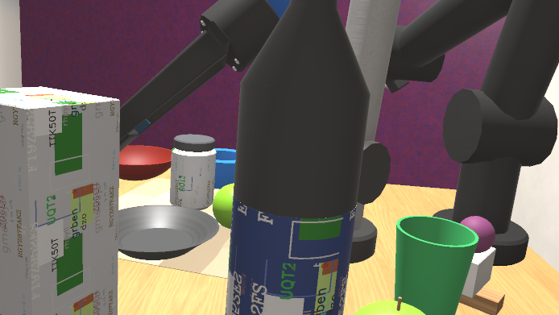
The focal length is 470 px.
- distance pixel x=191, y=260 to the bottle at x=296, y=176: 320 millimetres.
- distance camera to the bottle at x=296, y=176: 286 millimetres.
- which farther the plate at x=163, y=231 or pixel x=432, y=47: Pixel x=432, y=47.
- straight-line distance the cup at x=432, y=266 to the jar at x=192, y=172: 401 millimetres.
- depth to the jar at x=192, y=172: 700 millimetres.
